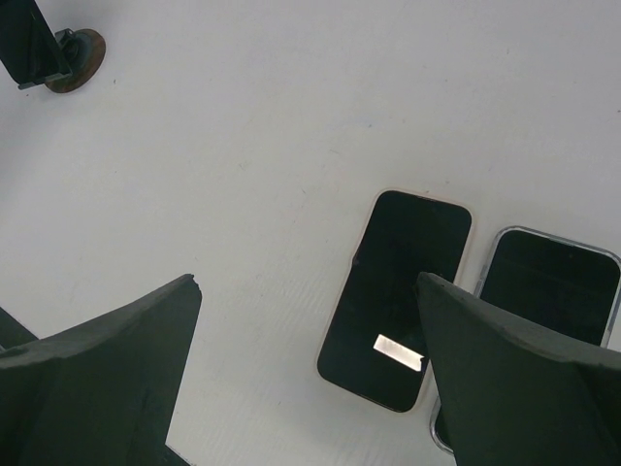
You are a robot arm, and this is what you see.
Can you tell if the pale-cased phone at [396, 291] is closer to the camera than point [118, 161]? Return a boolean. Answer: true
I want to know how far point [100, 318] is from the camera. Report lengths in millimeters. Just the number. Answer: 98
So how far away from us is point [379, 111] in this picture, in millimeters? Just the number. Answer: 322
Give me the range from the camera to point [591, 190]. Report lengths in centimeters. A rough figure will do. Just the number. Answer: 25
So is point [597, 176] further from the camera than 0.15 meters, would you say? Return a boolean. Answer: true
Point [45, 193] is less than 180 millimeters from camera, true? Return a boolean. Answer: false
